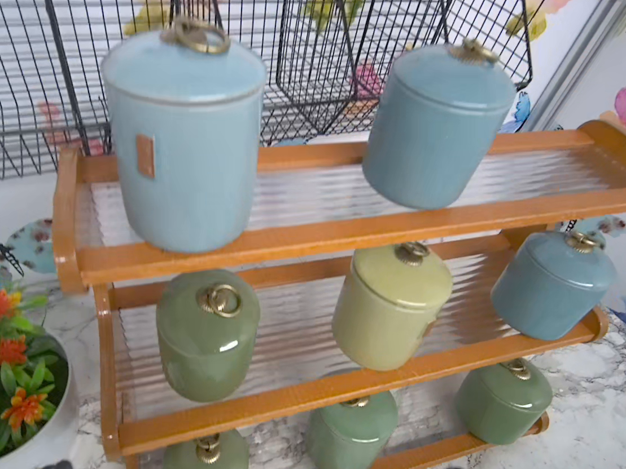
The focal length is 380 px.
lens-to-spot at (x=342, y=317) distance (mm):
334
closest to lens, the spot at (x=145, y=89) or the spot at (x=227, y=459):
spot at (x=145, y=89)
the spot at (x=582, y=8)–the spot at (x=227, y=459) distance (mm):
830
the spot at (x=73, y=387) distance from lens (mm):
311
